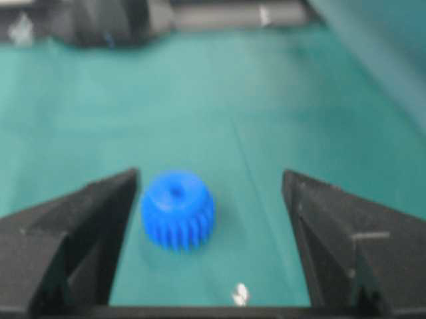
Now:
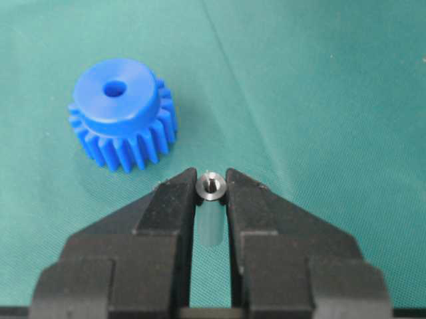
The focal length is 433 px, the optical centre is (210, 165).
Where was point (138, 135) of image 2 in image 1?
[188, 223]
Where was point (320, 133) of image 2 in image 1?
hidden
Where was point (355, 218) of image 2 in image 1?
hidden
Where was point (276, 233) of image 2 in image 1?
on the gripper
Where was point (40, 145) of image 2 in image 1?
hidden
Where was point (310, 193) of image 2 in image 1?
hidden
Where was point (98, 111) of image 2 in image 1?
[165, 203]
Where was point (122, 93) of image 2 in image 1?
[181, 195]
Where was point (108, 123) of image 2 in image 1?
[171, 212]
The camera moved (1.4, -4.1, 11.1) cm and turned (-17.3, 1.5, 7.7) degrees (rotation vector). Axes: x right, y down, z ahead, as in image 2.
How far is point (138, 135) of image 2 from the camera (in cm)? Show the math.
Match in image 1: (188, 223)
Lens distortion: small
Corrected for the turn = (188, 223) rotated by (17.3, -1.5, -7.7) degrees = (176, 95)
Shift in y = 95 - 135 = -40 px
Pixels from centre = 95 - 165 = -70 px
Depth = (focal length * move down - pixels from centre * move ahead) / shift = (433 * (-4.1) - (-70) * 11.1) / (-40) = (-1775.3 - (-777)) / (-40) = -998.3 / (-40) = 25.0 cm
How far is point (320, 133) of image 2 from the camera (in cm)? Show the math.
Match in image 1: hidden, so can't triangulate
Depth by eye ≈ 28.5 cm
